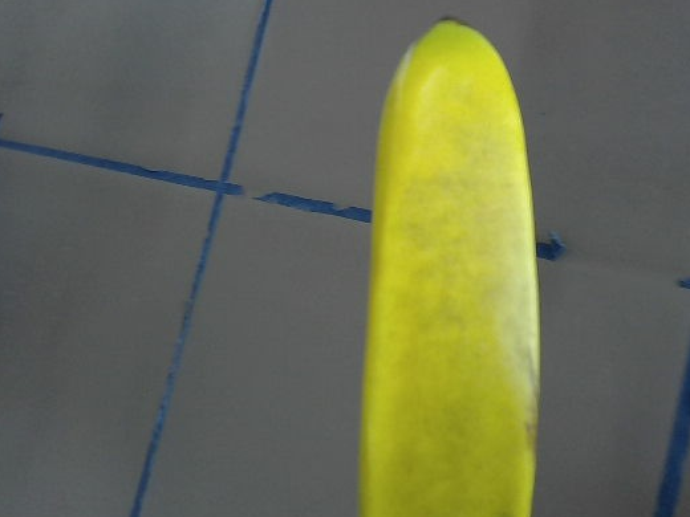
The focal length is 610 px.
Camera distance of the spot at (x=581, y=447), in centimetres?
~37.0 centimetres.
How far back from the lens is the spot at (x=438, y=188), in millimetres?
~121 millimetres.
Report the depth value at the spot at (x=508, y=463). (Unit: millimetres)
~115 millimetres.
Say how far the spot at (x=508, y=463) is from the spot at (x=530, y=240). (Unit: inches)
~1.7 inches.
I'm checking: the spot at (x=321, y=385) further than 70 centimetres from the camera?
No.
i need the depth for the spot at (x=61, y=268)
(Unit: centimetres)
~66.5 centimetres.
